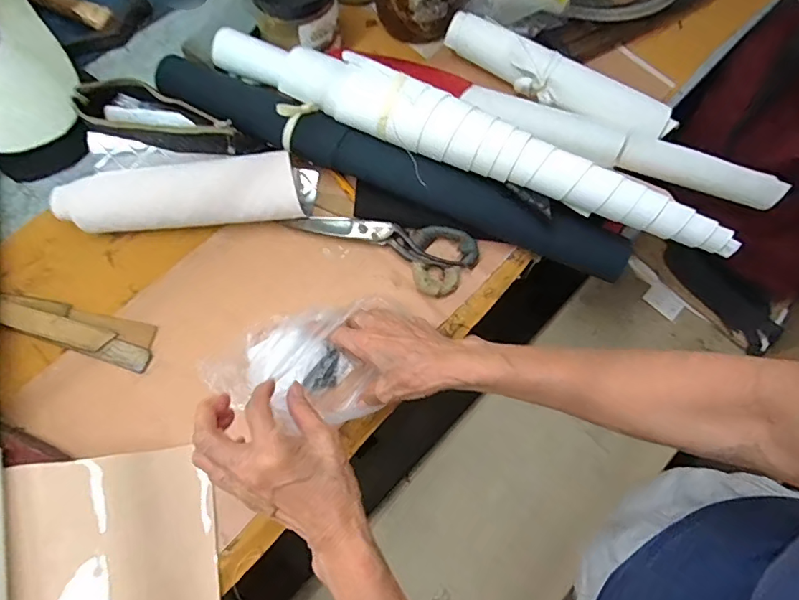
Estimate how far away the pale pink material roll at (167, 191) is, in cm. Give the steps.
Endpoints: (50, 205), (317, 182)
True size ≈ 27.0 cm
Size in pixels = √((317 − 50)² + (205 − 182)²) = 268 px
Focal length ≈ 490 px
Distance = focal length × true size ÷ size in pixels = 490 × 27.0 ÷ 268 = 49.4 cm
